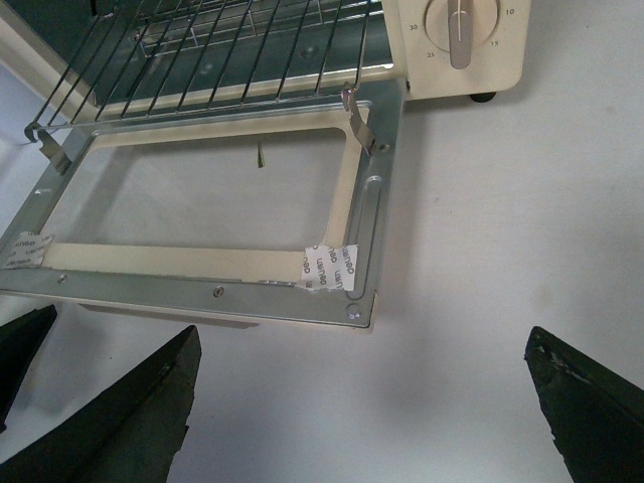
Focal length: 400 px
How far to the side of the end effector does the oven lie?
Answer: left by 93 mm
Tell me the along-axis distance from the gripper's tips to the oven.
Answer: 218 mm
